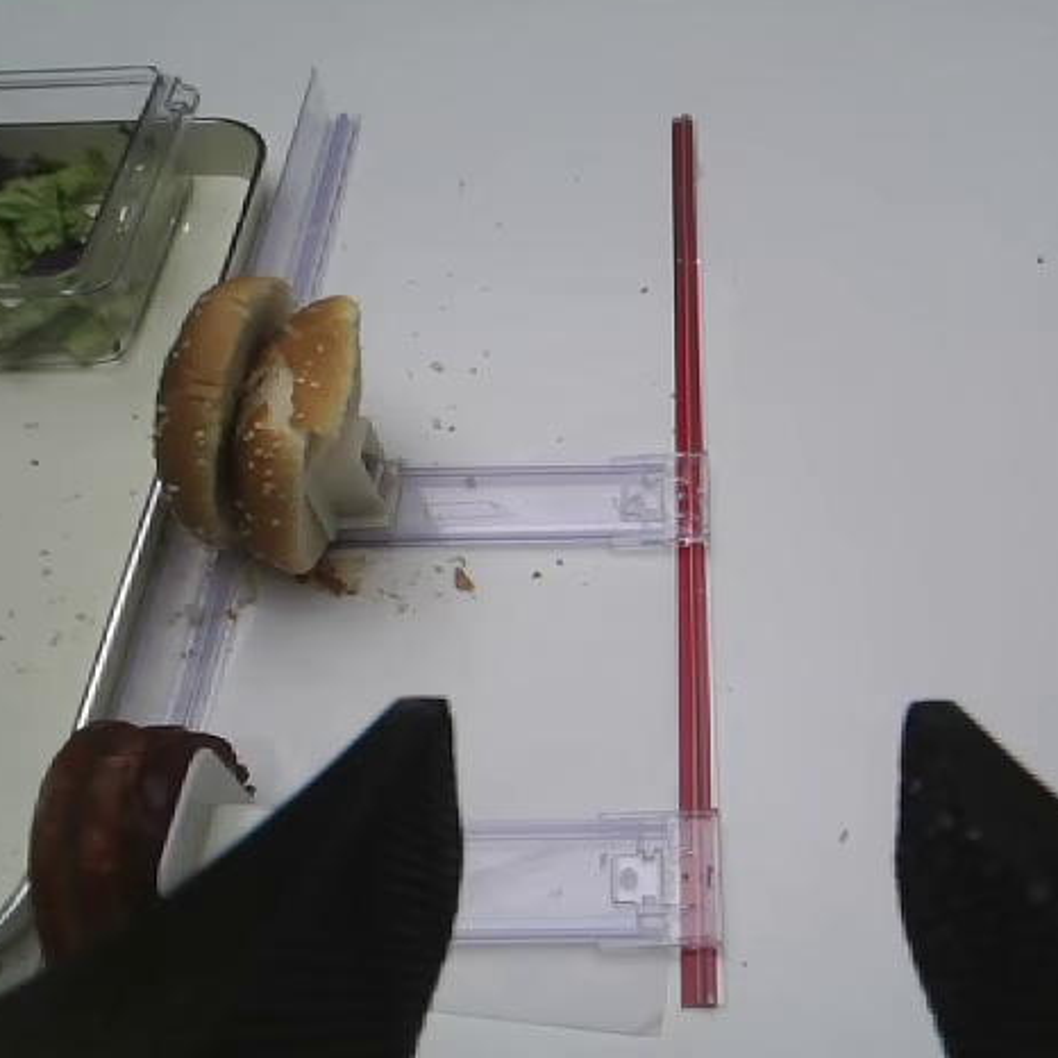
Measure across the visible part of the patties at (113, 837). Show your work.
Real size: about 3.5 cm
Endpoints: (42, 792), (158, 866)
Size in pixels = sqrt((158 - 42)^2 + (866 - 792)^2) = 138 px
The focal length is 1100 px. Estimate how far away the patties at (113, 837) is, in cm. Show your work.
Depth = focal length * real size / size in pixels = 1100 * 3.5 / 138 = 27.9 cm
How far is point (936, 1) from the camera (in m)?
0.59
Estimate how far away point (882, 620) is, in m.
0.38
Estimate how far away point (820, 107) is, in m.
0.54
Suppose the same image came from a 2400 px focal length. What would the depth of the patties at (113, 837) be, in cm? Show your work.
Depth = focal length * real size / size in pixels = 2400 * 3.5 / 138 = 60.9 cm
